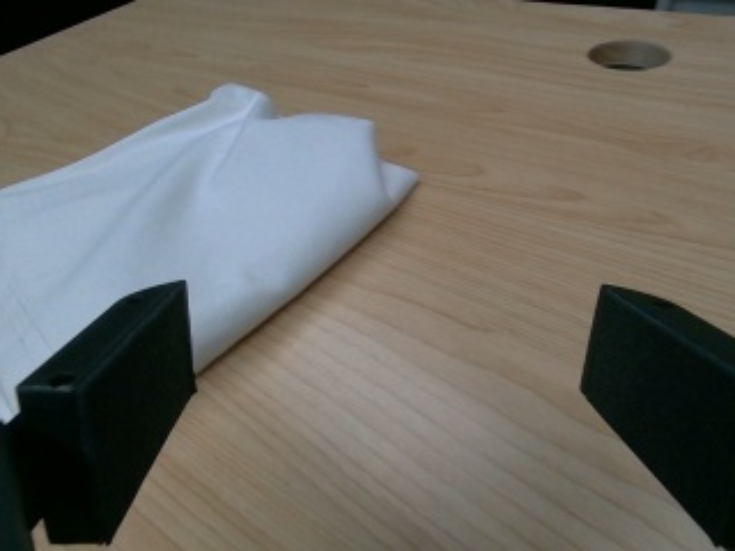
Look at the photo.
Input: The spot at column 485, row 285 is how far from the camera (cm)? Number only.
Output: 20.4
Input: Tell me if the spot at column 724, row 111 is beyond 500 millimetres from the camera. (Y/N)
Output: N
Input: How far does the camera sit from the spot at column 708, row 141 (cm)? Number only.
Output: 26.1
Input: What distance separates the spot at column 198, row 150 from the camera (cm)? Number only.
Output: 25.2
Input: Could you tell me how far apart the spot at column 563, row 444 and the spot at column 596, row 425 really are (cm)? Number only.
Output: 1.2
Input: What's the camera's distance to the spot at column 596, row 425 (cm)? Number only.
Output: 15.8
